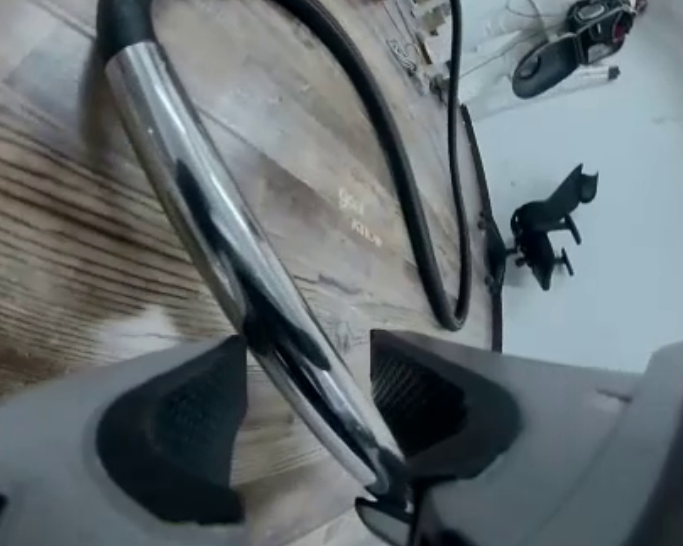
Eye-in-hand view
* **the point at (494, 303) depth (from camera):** 218.2 cm.
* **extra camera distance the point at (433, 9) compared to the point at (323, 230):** 91.5 cm.
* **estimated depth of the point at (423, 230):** 49.9 cm.
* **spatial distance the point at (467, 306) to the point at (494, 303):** 161.1 cm.
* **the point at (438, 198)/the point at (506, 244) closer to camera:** The point at (438, 198).
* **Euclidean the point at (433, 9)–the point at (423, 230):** 196.0 cm.
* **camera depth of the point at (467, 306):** 86.6 cm.
